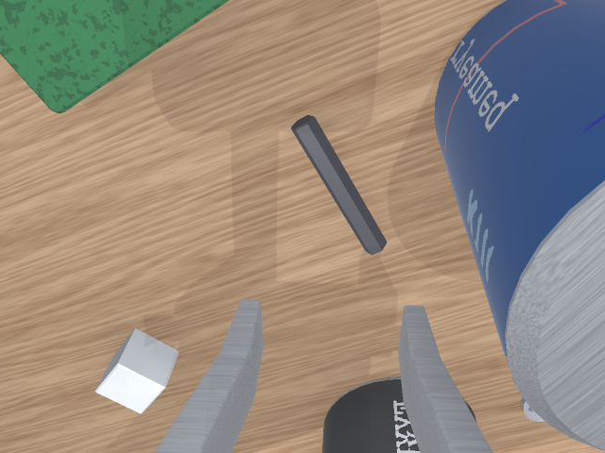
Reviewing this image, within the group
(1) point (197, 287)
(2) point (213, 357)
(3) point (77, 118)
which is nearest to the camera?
(3) point (77, 118)

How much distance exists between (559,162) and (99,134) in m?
0.158

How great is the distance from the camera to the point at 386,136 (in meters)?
0.186

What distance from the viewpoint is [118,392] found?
0.770 ft

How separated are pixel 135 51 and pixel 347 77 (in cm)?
6.6

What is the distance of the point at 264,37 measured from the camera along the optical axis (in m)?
0.172

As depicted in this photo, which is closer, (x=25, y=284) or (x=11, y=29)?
(x=11, y=29)

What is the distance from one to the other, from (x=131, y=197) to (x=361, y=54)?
3.96 inches

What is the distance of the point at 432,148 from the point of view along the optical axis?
0.187 metres

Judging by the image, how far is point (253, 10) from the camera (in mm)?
168

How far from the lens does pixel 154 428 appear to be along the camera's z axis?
0.283 m

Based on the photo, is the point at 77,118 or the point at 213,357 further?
the point at 213,357

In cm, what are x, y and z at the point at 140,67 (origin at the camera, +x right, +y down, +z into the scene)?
(-5.3, -5.2, 18.1)

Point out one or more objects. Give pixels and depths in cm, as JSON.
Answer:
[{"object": "can", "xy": [601, 212], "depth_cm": 7.5}, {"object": "cube", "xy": [138, 371], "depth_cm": 22.9}]

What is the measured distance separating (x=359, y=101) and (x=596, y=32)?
82 mm

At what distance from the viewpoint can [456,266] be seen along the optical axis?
213 mm

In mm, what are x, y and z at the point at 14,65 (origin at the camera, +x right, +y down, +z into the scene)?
(-78, -44, 151)

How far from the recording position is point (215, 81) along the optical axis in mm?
181
